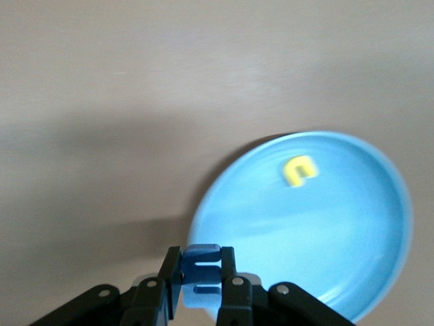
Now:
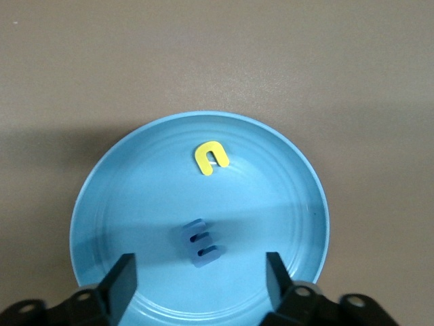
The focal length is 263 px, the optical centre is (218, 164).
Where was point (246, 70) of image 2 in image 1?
[321, 87]
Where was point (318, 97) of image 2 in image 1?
[385, 102]
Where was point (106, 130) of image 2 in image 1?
[204, 158]
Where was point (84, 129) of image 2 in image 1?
[184, 160]
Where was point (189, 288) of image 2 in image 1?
hidden
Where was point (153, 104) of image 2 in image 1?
[243, 129]
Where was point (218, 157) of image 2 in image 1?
[306, 170]
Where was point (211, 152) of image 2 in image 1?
[298, 166]
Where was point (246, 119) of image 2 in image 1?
[332, 135]
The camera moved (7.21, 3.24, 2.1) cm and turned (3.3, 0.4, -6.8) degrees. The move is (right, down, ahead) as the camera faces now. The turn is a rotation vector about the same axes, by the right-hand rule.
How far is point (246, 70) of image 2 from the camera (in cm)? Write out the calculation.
Match in image 1: (321, 87)
Lens distortion: small
With the camera's turn undone = (321, 87) rotated by (-3.3, -0.4, 6.8) degrees = (325, 116)
Parallax in x = 325 - 246 = 79 px
Pixels from centre = 325 - 218 = 107 px
Depth = (focal length · move right - pixels from centre · move ahead) / parallax = (263 · 7.21 - 107 · 2.1) / 79 = (1896.23 - 224.7) / 79 = 1671.53 / 79 = 21.2 cm
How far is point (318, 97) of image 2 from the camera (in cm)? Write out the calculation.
Match in image 1: (385, 102)
Lens distortion: small
With the camera's turn undone = (385, 102) rotated by (-3.3, -0.4, 6.8) degrees = (386, 138)
Parallax in x = 386 - 318 = 68 px
Pixels from centre = 386 - 218 = 168 px
Depth = (focal length · move right - pixels from centre · move ahead) / parallax = (263 · 7.21 - 168 · 2.1) / 68 = (1896.23 - 352.8) / 68 = 1543.43 / 68 = 22.7 cm
